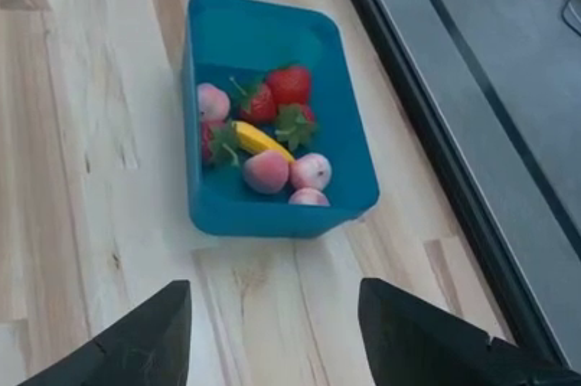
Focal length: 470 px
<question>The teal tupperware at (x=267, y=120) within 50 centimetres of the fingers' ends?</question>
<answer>Yes</answer>
